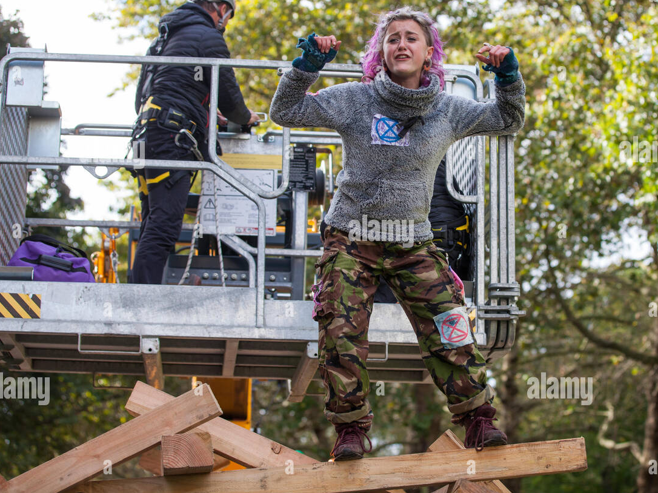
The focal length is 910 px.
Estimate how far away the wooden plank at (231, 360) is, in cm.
539.8
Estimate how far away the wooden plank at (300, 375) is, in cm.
545.3
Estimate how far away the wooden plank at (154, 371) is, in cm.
527.7
